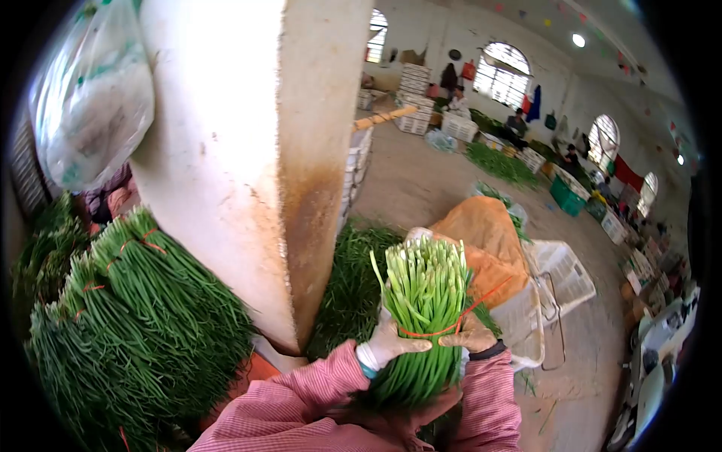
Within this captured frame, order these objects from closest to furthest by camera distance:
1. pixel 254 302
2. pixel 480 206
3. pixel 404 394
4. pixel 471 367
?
pixel 471 367 → pixel 404 394 → pixel 254 302 → pixel 480 206

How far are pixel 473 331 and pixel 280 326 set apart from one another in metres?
0.568

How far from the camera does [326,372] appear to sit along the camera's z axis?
1.020 feet

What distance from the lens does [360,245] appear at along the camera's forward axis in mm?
1153

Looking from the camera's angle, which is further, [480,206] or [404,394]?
[480,206]

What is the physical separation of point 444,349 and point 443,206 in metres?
1.624

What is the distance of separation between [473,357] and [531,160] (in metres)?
4.806

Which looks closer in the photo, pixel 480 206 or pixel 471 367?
pixel 471 367

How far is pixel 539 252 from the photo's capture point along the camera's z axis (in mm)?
1087

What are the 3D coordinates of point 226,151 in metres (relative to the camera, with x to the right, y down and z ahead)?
(-0.199, -0.120, 0.305)

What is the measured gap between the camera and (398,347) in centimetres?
31.2

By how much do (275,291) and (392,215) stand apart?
116.6 cm

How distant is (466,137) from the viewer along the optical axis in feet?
12.077

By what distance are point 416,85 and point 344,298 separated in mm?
3756

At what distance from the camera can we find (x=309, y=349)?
2.686 feet

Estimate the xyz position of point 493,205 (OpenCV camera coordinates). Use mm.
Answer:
(789, -130, 1140)

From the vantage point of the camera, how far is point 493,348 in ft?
0.932

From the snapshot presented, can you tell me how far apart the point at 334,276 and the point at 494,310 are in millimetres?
846

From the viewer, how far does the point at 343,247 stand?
1121 millimetres

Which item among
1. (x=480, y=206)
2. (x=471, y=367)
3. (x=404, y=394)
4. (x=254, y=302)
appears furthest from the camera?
(x=480, y=206)

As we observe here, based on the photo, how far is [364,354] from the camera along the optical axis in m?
0.322

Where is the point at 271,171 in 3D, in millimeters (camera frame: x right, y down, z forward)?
(-115, -79, 299)
